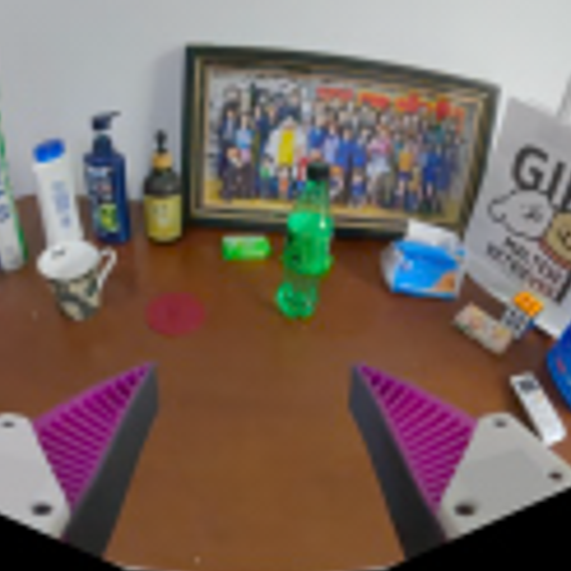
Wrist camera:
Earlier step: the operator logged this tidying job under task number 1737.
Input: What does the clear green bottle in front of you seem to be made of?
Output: Plastic
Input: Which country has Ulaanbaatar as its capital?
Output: Mongolia
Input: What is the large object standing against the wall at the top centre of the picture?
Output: A framed group photo
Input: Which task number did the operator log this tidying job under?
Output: The operator logged it under task number 1737.
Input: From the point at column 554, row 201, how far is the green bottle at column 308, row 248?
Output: approximately 43.9 cm
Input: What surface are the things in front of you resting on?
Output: A brown tabletop
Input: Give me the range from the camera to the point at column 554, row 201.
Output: approximately 57.1 cm
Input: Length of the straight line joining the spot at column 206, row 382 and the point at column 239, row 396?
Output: approximately 4.7 cm
